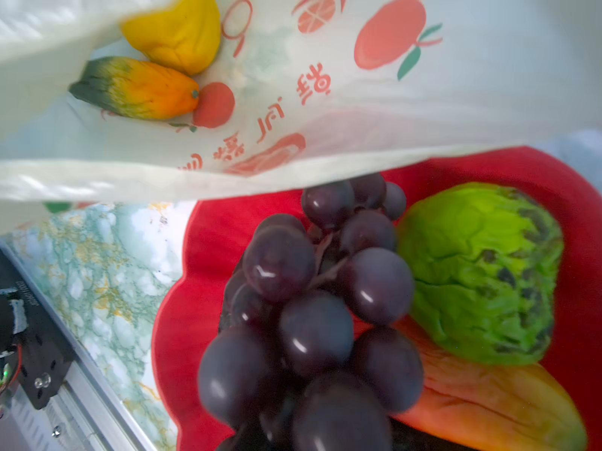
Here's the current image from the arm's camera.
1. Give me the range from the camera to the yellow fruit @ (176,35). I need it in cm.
about 19.1 centimetres
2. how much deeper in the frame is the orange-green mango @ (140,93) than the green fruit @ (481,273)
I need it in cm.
about 11.2 centimetres
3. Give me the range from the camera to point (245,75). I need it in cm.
about 21.5 centimetres
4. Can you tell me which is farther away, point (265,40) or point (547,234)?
point (265,40)
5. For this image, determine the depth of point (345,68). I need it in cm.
about 18.3 centimetres
